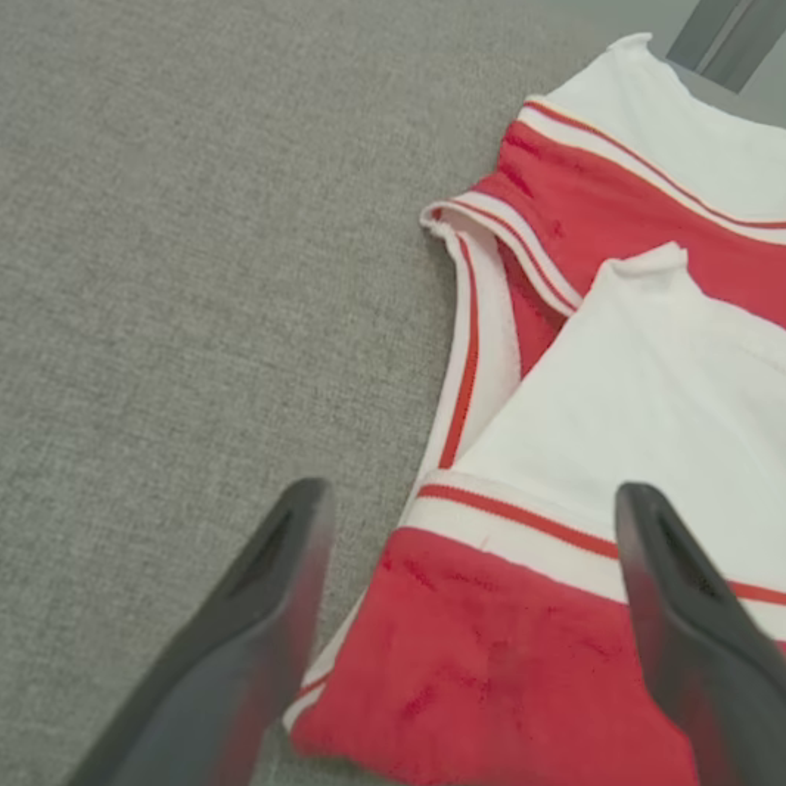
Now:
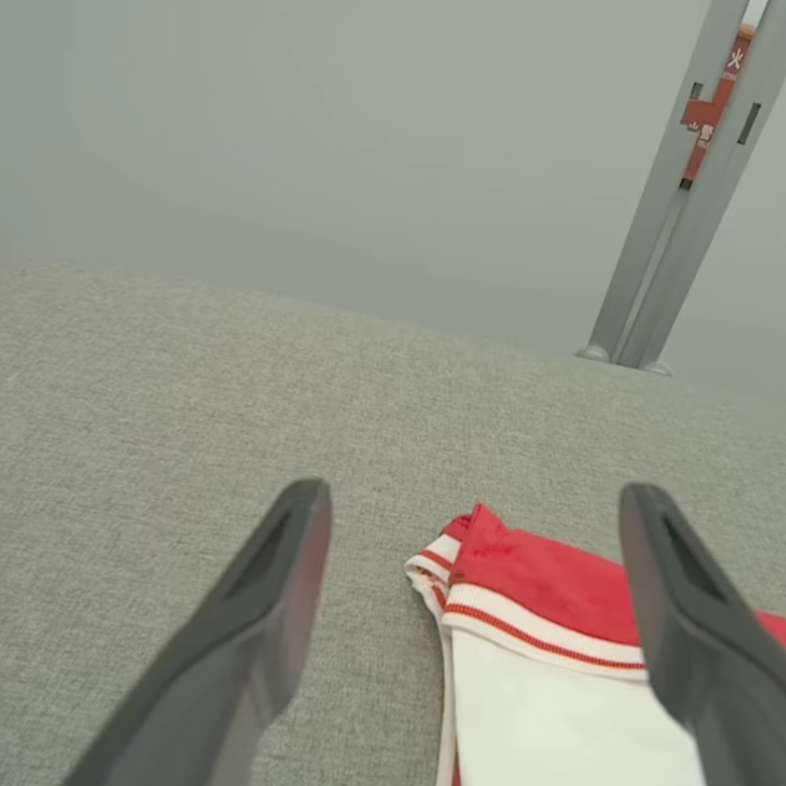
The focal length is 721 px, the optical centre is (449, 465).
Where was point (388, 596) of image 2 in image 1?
[410, 235]
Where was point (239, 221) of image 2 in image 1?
out of view
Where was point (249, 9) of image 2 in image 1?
out of view
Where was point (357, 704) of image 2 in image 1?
[361, 333]
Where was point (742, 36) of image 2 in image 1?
out of view
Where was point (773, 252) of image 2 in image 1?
out of view
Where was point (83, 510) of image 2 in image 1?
[65, 67]
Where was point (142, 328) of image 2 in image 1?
out of view
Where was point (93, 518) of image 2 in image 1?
[77, 77]
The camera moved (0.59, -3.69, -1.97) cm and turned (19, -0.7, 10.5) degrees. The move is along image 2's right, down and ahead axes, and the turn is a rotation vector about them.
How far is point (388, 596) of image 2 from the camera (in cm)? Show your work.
In image 1: (410, 235)
Lens distortion: small
Without the rotation = (410, 235) rotated by (-19, 0.7, -10.5) degrees = (402, 490)
Shift in y = 490 - 596 = -106 px
Pixels from centre = 490 - 465 = 25 px
Depth = (focal length * move down - pixels from centre * move ahead) / shift = (721 * (-3.69) - 25 * (-1.97)) / (-106) = (-2660.49 - (-49.25)) / (-106) = -2611.24 / (-106) = 24.6 cm
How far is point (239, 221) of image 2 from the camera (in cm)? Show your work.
In image 1: out of view, so can't triangulate
Estimated depth: about 68.9 cm
